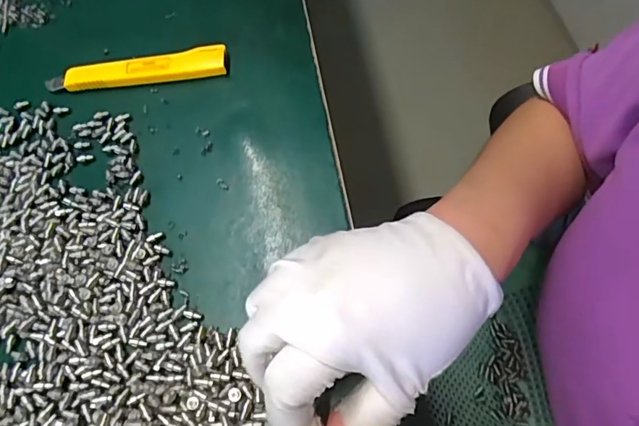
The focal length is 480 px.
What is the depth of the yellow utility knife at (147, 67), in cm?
33.6
